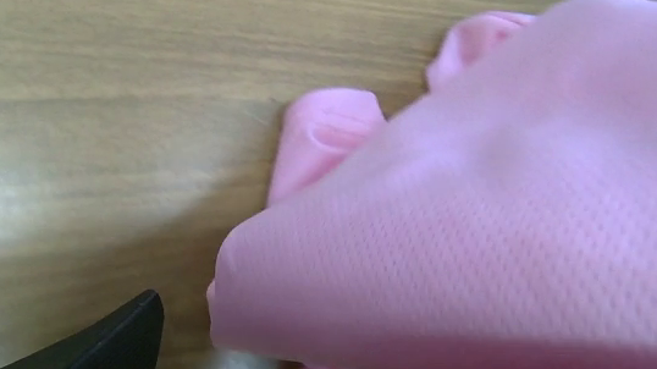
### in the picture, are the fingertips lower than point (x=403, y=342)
No.

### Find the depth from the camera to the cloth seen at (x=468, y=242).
0.07 m.

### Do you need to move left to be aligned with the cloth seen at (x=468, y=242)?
No.

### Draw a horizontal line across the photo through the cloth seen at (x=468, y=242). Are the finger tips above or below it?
Below.

